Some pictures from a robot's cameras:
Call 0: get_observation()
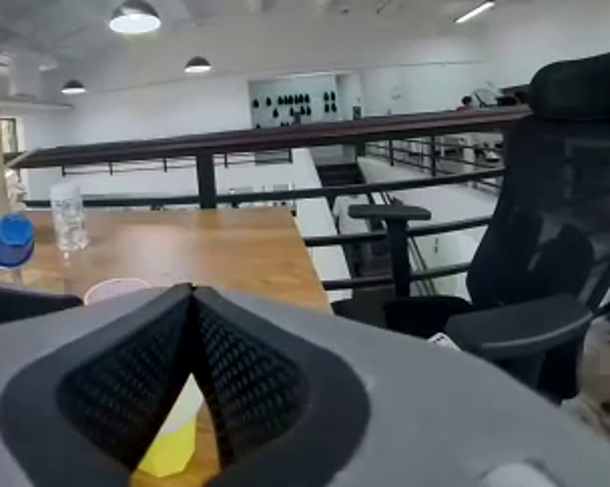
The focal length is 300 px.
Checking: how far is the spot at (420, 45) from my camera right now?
roughly 5.98m
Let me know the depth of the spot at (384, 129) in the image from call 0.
roughly 1.01m
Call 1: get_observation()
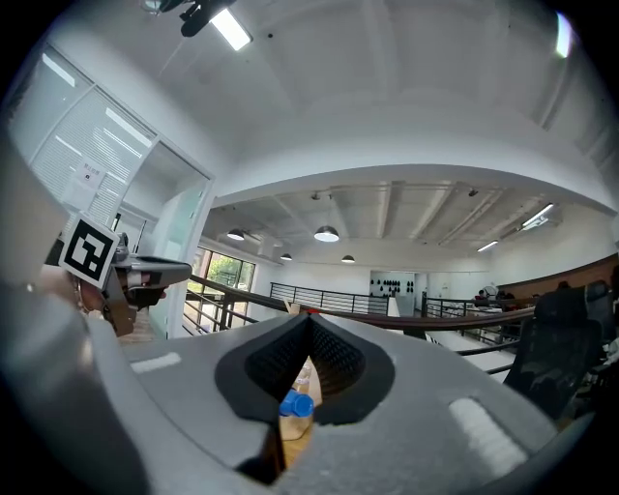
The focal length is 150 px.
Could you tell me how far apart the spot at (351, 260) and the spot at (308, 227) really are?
roughly 2.15m
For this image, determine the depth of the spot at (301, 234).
roughly 6.37m
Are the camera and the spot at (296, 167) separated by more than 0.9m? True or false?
true
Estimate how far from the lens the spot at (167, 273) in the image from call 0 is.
roughly 0.50m
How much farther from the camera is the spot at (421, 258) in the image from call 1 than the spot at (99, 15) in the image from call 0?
2.12m
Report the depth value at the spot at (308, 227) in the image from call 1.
roughly 5.80m
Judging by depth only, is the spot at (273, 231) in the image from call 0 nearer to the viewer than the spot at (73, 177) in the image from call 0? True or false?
true
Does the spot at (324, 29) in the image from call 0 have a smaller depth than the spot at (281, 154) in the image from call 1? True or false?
false
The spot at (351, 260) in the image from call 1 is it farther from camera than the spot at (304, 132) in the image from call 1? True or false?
true
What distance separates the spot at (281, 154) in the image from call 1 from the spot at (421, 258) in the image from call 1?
roughly 6.65m
